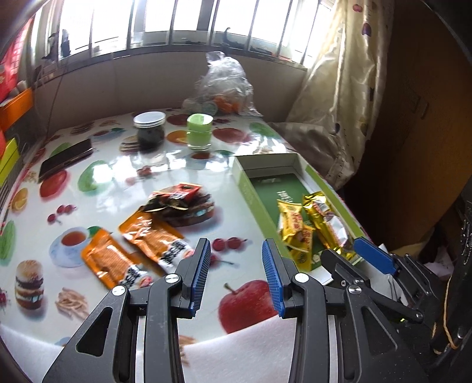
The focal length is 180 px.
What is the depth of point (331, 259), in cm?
13.1
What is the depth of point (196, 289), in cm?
7.5
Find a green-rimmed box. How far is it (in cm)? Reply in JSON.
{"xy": [250, 169], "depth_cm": 33.7}
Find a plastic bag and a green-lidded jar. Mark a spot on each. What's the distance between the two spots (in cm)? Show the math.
Plastic bag: pixel (225, 89), depth ≈ 45.2 cm
Green-lidded jar: pixel (199, 124), depth ≈ 33.1 cm
Offset in the image plane ≈ 17.1 cm
Depth offset = 45.2 - 33.1 = 12.1 cm
Total distance = sqrt(offset in the image plane^2 + depth offset^2) = sqrt(17.1^2 + 12.1^2) = 20.9 cm
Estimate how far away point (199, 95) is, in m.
0.469
